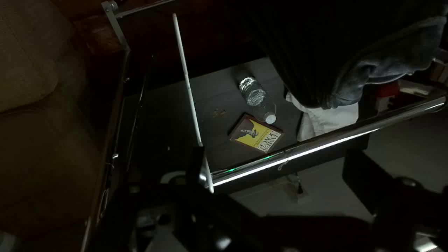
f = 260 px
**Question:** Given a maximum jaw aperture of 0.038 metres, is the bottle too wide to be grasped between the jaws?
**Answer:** Yes

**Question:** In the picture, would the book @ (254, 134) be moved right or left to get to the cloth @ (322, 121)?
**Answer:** Right

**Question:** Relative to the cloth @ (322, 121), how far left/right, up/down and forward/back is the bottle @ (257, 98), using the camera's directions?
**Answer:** Left by 0.24 metres, up by 0.06 metres and back by 0.13 metres

